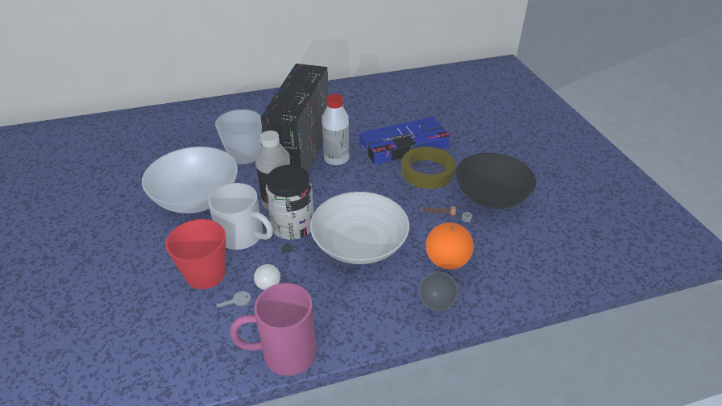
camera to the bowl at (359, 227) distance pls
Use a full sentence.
The bowl at (359, 227) appears at a camera distance of 0.92 m.
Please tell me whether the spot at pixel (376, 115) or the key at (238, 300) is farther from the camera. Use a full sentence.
Comparing the spot at pixel (376, 115) with the key at (238, 300), the object at greater depth is the spot at pixel (376, 115).
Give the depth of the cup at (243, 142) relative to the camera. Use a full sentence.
In camera coordinates, the cup at (243, 142) has a depth of 1.02 m.
